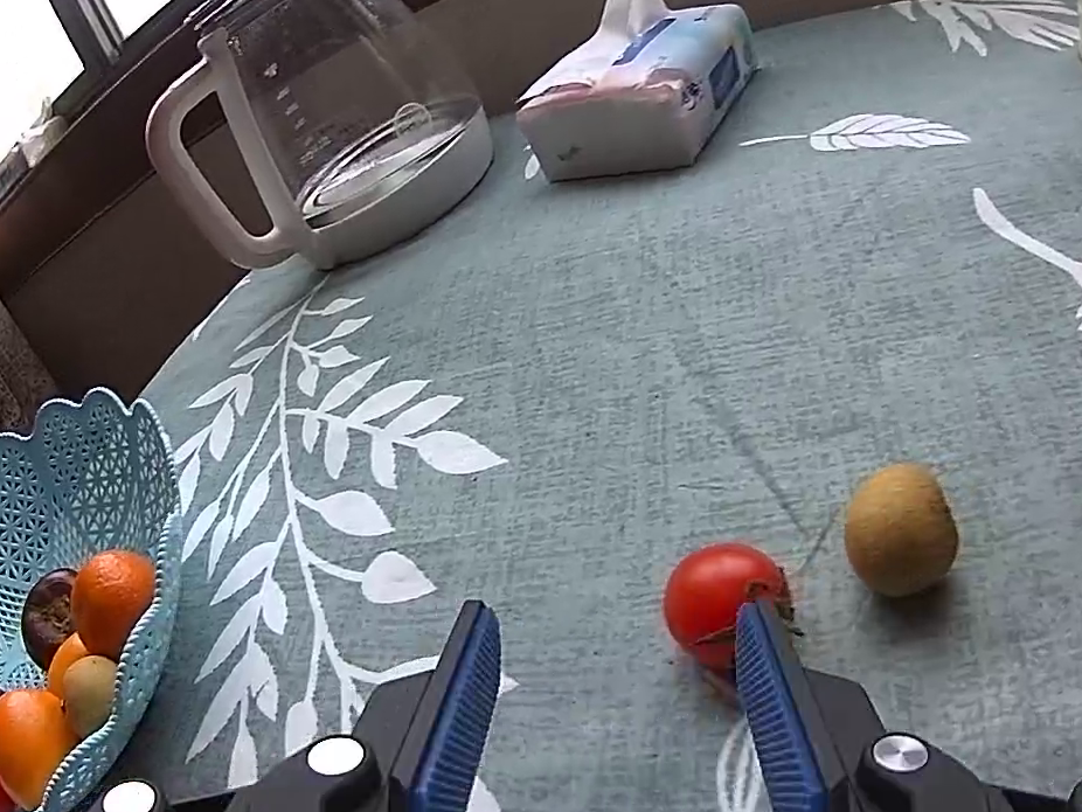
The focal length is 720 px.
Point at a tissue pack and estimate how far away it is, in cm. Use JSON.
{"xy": [653, 82], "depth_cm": 31.3}
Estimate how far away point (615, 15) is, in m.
0.383
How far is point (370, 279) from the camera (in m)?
0.375
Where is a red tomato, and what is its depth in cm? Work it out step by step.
Pixel: (712, 578)
Endpoints: (676, 640), (771, 558)
Size in pixels = √((771 - 676)² + (640 - 558)²) = 125 px
Physical size ≈ 2.6 cm
Depth = focal length × physical size / size in pixels = 720 × 2.6 / 125 = 15.0 cm
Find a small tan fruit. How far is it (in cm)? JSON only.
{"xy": [900, 526], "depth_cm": 13.8}
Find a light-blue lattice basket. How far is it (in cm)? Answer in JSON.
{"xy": [82, 488], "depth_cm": 27.4}
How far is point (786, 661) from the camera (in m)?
0.099
